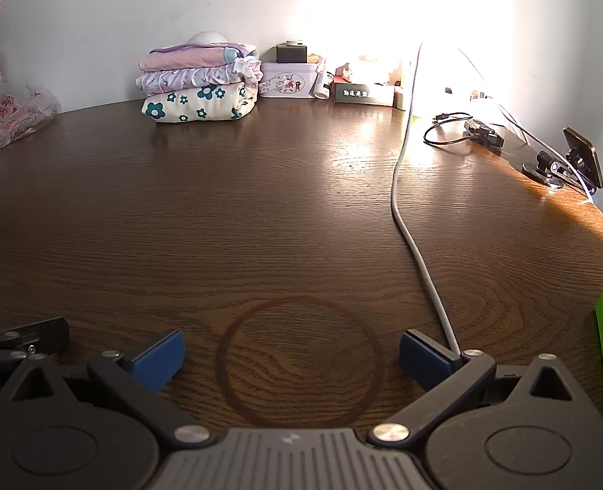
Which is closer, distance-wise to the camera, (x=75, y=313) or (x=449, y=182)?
(x=75, y=313)

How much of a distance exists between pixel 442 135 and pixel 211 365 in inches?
16.35

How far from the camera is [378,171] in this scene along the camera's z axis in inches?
12.38

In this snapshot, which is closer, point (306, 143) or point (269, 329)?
point (269, 329)

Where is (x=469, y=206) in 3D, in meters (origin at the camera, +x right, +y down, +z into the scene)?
(0.145, -0.034, 0.271)

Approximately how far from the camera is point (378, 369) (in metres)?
0.147

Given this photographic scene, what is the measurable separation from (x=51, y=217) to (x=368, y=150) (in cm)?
32.8

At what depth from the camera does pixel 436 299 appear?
7.01 inches

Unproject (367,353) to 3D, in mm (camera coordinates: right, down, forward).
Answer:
(31, 51, 154)

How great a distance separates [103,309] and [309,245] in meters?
0.134

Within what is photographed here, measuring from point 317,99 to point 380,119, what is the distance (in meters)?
0.139

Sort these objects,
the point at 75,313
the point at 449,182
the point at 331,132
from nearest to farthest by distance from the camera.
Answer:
the point at 75,313
the point at 449,182
the point at 331,132

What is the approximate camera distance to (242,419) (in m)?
0.126

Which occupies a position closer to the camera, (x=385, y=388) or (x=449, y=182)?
(x=385, y=388)

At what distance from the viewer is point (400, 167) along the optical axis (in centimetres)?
32.8

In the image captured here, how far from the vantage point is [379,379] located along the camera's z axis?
142 millimetres

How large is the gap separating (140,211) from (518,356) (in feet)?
0.918

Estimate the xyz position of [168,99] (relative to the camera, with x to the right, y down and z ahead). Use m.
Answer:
(-0.183, -0.203, 0.419)

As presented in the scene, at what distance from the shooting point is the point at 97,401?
72mm

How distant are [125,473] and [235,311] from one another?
0.135 meters

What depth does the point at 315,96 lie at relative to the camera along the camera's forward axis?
54.9 cm

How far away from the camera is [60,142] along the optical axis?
431 millimetres

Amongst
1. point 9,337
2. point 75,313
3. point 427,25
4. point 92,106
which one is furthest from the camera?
point 92,106
